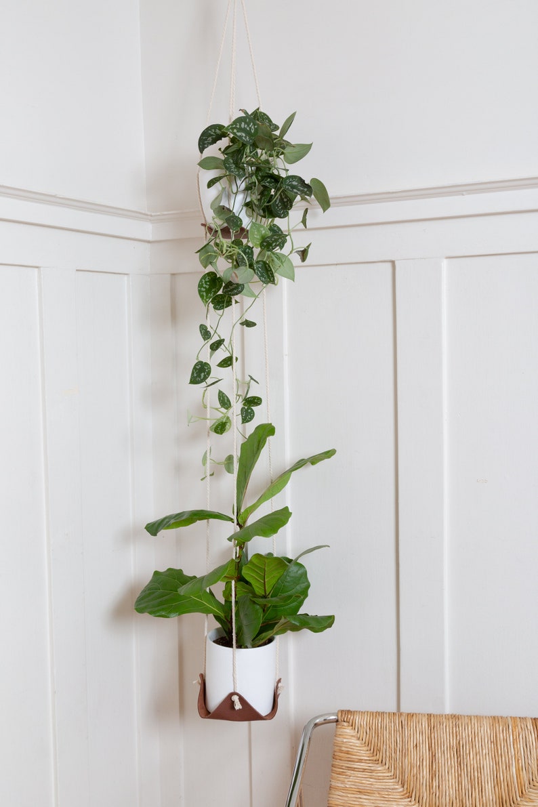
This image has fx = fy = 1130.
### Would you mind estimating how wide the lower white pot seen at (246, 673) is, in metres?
Approx. 0.142 metres.

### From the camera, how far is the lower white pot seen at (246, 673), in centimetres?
Approx. 217.4 centimetres.

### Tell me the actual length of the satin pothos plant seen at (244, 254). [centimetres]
Approx. 69.2 centimetres.

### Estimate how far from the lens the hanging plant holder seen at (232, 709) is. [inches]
Approx. 84.8 inches.

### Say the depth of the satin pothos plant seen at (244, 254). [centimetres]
Approx. 213.9 centimetres.

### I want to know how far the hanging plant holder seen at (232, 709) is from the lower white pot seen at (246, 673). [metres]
Approx. 0.072 metres.

